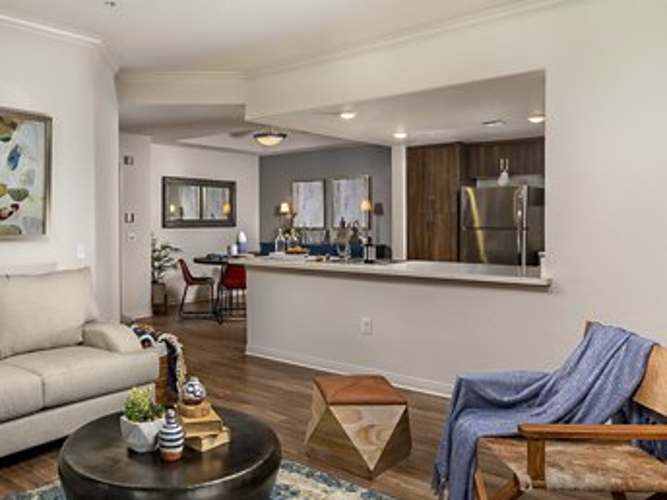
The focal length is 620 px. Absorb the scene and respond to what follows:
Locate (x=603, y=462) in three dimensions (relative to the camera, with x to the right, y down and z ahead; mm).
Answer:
(860, 691, 2119)

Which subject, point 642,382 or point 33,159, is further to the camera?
point 33,159

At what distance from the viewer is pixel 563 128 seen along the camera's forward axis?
4.02 meters

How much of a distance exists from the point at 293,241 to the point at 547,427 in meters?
5.68

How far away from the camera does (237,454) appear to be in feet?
7.08

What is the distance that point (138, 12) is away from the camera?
393 centimetres

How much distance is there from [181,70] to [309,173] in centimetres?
472

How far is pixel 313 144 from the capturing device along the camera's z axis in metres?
9.18

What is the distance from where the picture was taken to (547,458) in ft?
6.94

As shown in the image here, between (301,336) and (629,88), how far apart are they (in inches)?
120

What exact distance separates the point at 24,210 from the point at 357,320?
2.70 metres

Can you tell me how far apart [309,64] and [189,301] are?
4997 millimetres

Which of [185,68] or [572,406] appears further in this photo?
[185,68]

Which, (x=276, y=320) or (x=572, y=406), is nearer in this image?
(x=572, y=406)

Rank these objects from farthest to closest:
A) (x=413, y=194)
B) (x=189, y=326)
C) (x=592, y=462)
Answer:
1. (x=413, y=194)
2. (x=189, y=326)
3. (x=592, y=462)

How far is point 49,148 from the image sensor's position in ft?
13.5

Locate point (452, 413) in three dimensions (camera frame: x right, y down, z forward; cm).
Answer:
(49, 69, 266)

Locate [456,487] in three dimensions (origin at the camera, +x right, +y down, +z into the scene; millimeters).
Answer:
(447, 885, 2345)

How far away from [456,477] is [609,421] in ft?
1.90

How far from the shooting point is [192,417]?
219cm

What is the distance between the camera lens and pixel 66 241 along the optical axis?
4.31 metres

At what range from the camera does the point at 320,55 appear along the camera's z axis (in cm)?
501

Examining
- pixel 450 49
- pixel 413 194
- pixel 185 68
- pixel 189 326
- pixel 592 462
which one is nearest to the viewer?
pixel 592 462
